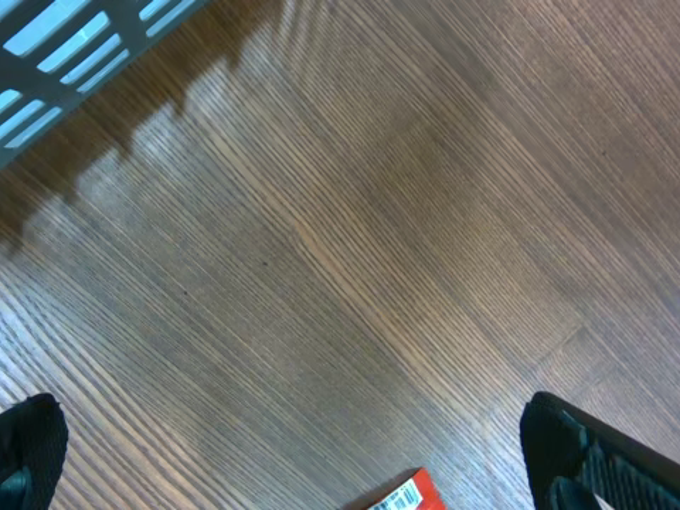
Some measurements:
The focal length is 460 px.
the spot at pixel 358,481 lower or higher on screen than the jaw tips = Lower.
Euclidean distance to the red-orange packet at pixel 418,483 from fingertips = 21.9 centimeters.
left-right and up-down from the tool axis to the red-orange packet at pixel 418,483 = Right: 7.3 centimeters, down: 17.1 centimeters.
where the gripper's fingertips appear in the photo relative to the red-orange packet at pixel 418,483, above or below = Above.
